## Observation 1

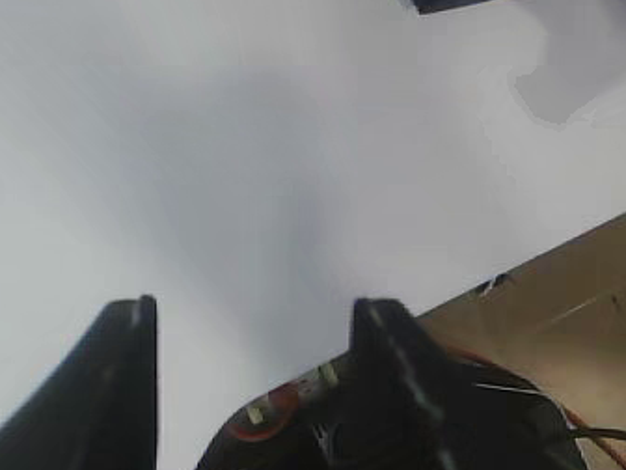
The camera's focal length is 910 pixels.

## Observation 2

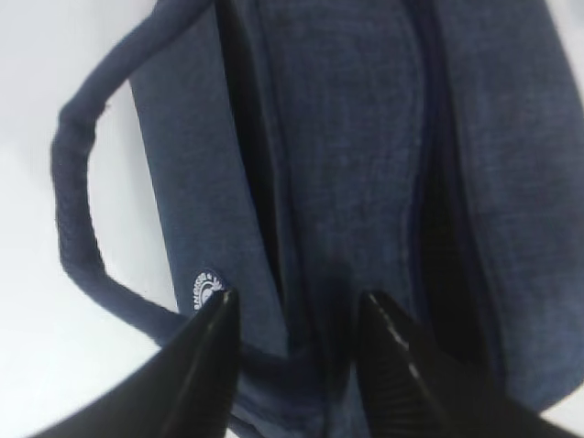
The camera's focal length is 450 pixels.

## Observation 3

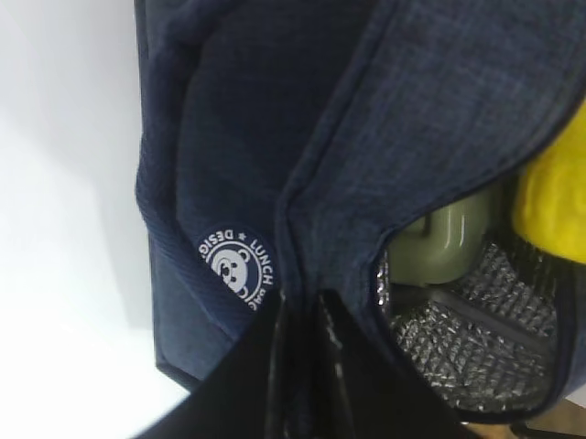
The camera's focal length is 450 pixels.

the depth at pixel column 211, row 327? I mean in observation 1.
38.8 centimeters
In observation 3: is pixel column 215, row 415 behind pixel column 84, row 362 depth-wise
No
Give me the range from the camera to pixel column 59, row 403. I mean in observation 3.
20.3 centimeters
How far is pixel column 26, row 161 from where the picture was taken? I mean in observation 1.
37.4 centimeters
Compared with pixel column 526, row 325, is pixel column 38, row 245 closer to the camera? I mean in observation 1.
Yes
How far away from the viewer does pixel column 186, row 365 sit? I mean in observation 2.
8.1 centimeters
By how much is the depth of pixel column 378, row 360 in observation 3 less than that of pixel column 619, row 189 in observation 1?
35.4 centimeters
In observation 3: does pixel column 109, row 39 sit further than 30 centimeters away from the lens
No
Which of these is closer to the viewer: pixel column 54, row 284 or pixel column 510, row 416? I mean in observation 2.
Pixel column 510, row 416
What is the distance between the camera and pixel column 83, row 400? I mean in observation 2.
23.2 centimeters
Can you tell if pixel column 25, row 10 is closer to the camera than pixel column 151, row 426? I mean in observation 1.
No
